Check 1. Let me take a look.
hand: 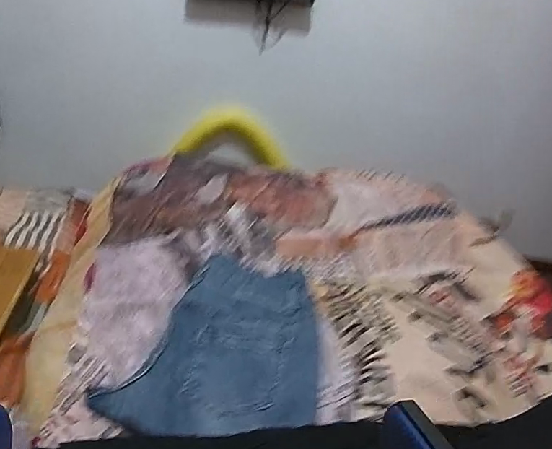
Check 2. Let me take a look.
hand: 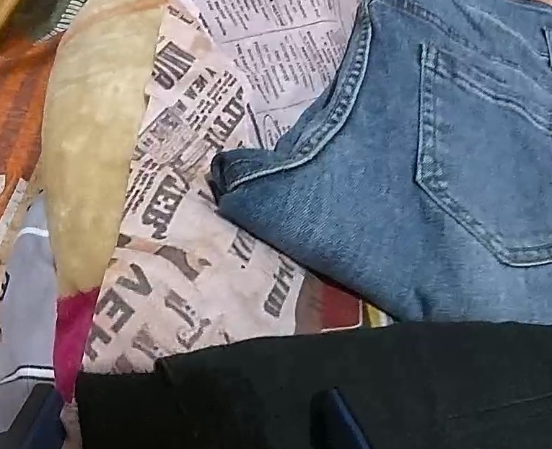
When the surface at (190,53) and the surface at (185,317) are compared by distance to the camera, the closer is the surface at (185,317).
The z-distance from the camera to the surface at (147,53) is 21 cm.
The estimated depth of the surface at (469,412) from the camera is 13 cm.
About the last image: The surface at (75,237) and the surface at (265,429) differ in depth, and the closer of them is the surface at (265,429).
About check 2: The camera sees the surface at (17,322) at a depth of 18 cm.
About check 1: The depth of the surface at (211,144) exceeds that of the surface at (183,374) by 105 cm.
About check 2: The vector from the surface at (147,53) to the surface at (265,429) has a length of 18 cm.
